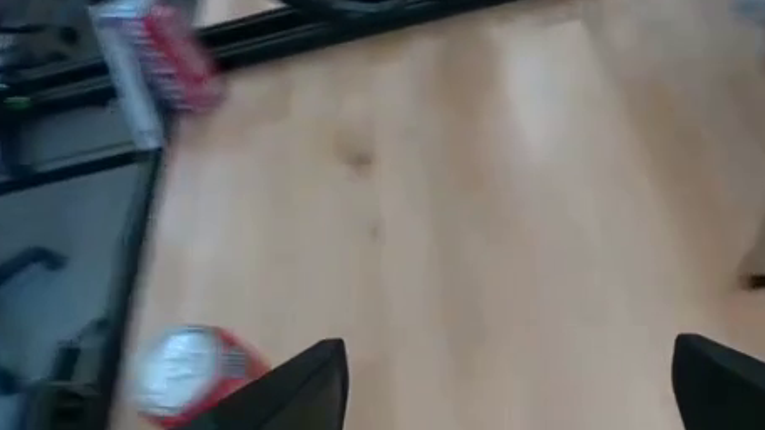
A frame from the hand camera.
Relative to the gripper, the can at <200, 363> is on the left.
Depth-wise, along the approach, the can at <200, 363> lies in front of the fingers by 175mm.
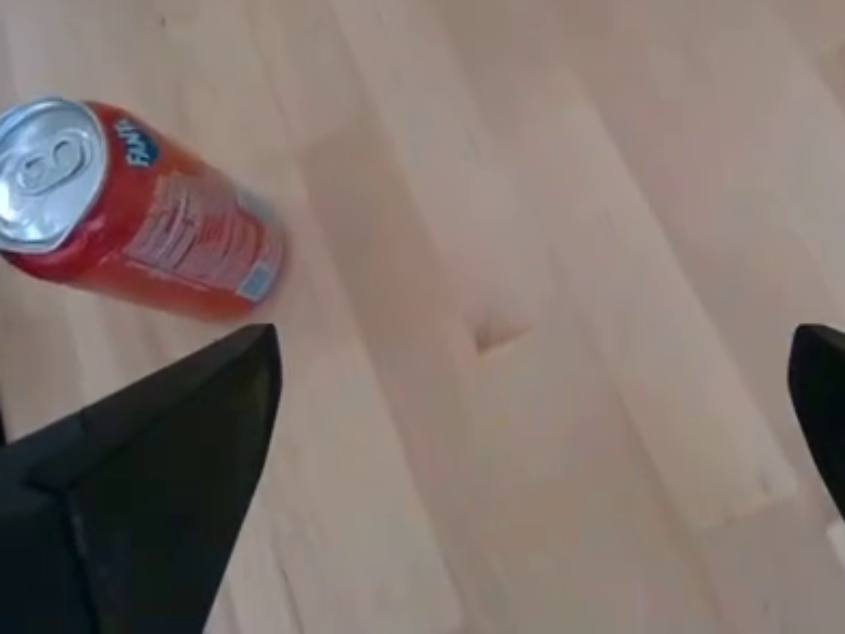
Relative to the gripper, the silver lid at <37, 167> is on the left.
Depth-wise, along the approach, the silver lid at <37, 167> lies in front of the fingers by 128mm.
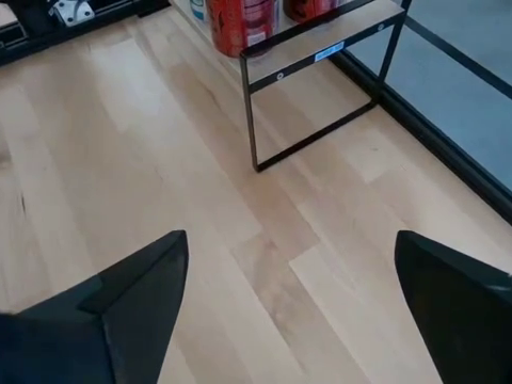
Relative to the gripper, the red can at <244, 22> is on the left.
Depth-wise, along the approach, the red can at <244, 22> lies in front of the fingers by 235mm.
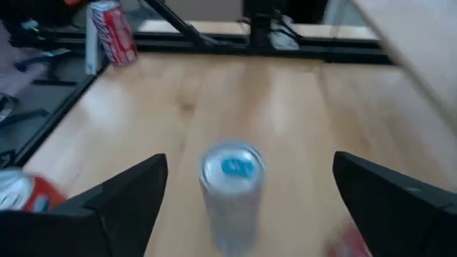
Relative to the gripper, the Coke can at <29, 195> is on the left.
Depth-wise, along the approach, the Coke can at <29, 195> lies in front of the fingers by 53mm.
